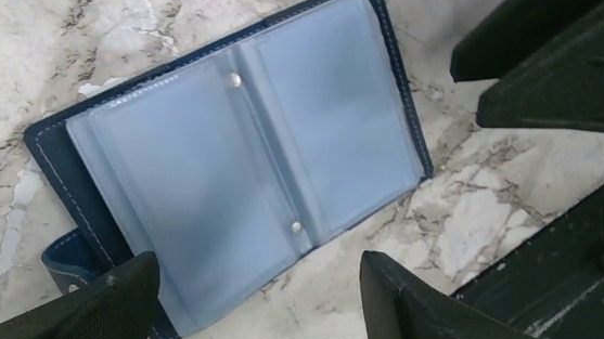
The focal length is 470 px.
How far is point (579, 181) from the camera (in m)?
0.30
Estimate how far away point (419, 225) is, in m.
0.25
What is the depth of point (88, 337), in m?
0.09
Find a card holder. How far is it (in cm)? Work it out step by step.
Location: (241, 153)
Edge pixels: (43, 260), (409, 94)
Apparent size = √((409 - 43)² + (260 - 94)²) = 402 px
Actual size ≈ 17.4 cm
Distance = focal length × actual size / apparent size = 470 × 17.4 / 402 = 20.3 cm
